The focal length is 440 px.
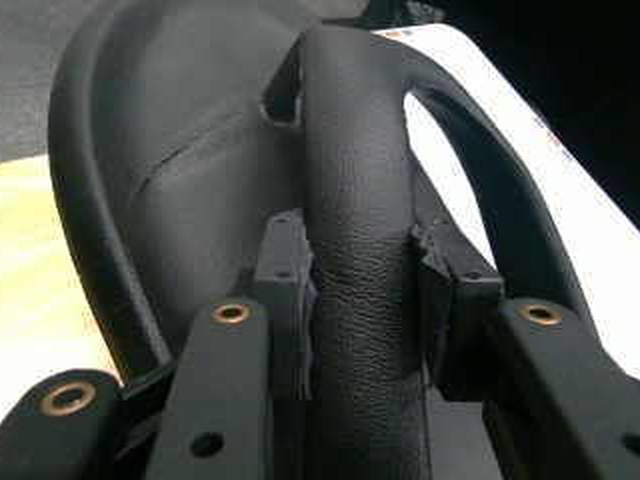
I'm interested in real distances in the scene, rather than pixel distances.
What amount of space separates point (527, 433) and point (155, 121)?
0.379ft

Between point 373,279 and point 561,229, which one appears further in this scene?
point 561,229

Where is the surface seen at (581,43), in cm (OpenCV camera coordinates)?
(63.4, -48.0, 105.6)

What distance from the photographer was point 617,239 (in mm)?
247

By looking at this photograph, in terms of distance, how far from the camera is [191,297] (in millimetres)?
106

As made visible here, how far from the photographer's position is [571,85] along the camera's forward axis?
1.109 m

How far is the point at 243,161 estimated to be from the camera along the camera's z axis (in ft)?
0.453

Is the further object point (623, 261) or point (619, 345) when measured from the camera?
point (623, 261)

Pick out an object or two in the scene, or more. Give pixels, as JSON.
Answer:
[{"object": "black sandal", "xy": [193, 191]}]

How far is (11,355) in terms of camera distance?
259 mm

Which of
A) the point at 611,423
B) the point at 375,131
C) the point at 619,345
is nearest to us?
the point at 611,423

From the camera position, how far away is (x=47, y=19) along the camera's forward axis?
119.1 centimetres

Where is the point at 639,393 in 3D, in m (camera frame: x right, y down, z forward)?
(0.041, 0.020, 0.056)

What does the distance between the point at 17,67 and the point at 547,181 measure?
1302 millimetres

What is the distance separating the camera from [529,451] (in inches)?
2.47

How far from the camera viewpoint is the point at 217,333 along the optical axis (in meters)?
0.066

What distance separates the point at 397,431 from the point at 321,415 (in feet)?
0.048

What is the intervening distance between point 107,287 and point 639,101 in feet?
4.087
